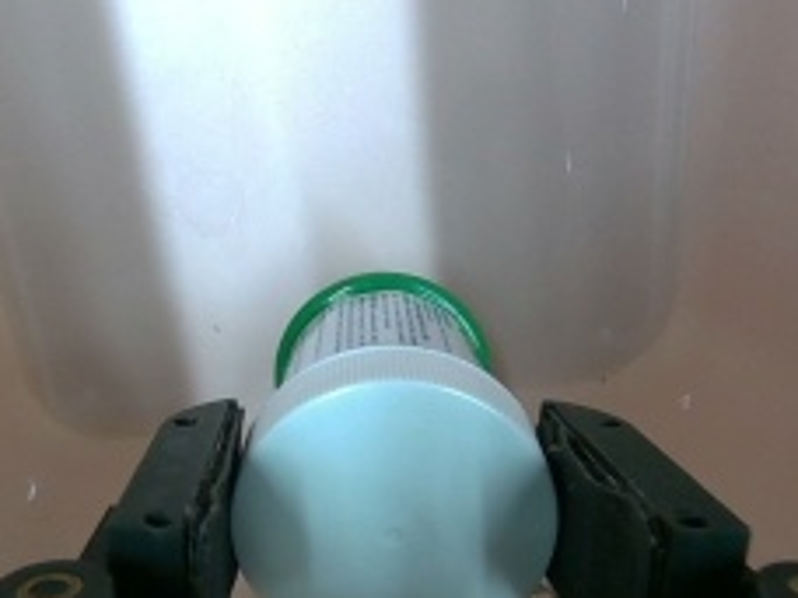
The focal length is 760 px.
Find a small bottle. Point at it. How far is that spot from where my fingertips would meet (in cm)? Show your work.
Where the fingertips would meet: pixel (380, 456), depth ~ 11.2 cm
Small bottle: pixel (393, 533), depth ~ 7.8 cm
Ahead = object depth - fingertip depth = 7.8 - 11.2 = -3.4 cm
Right of the fingertips ~ -0.1 cm
Down from the fingertips ~ 0.6 cm
Total distance = sqrt(ahead**2 + right**2 + down**2) = sqrt((-3.4)**2 + (-0.1)**2 + 0.6**2) = 3.5 cm
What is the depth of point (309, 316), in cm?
16.4
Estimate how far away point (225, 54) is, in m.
0.14
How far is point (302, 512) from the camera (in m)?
0.08
